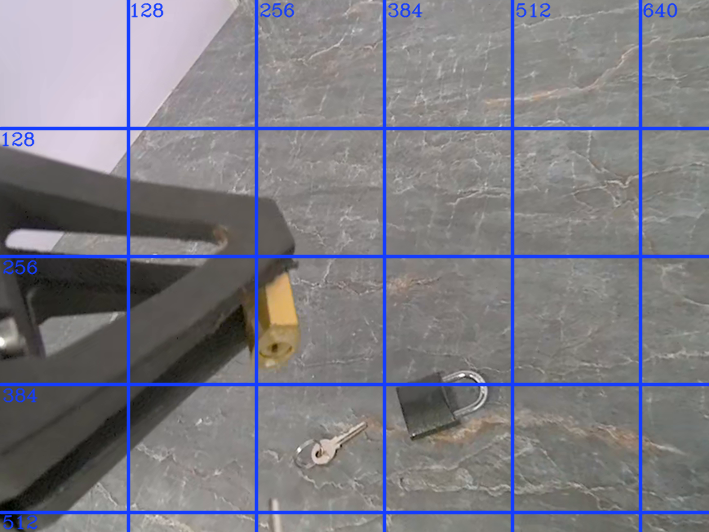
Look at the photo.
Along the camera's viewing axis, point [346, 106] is 0.54 metres out.
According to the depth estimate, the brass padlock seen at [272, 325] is 0.12 metres from the camera.
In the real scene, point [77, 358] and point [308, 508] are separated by 0.26 metres, point to point.
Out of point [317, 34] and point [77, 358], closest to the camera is point [77, 358].
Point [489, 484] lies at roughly 0.30 metres from the camera.
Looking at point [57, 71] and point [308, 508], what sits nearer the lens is point [308, 508].
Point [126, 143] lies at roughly 0.70 metres from the camera.
